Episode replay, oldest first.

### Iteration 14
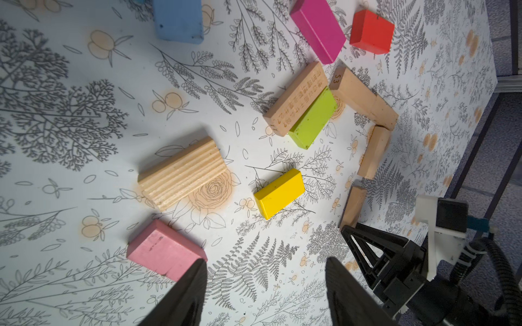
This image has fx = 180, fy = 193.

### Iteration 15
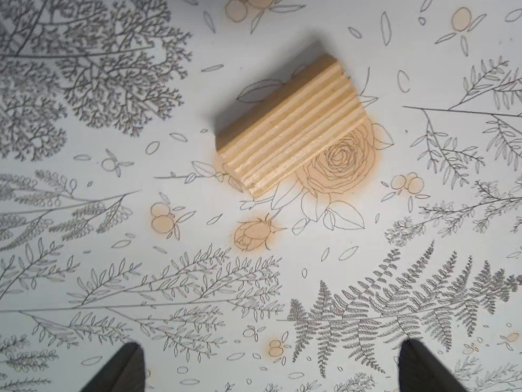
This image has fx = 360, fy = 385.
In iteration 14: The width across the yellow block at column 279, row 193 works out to 3cm.
